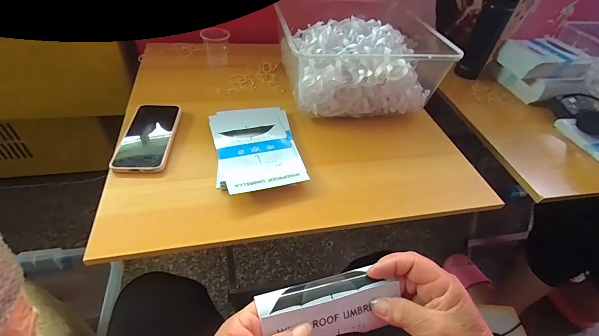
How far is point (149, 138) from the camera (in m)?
0.498
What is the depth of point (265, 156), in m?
0.499
